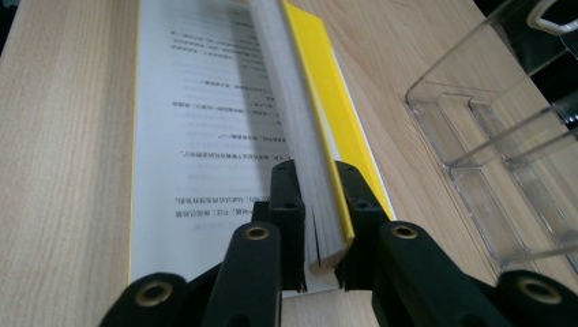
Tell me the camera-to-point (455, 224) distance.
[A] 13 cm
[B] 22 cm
[B]
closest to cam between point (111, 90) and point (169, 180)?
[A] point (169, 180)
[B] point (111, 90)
[A]
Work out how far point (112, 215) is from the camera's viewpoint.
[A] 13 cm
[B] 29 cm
[A]
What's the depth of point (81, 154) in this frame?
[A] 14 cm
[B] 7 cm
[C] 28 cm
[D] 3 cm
[A]
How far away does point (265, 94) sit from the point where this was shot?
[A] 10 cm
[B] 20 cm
[B]
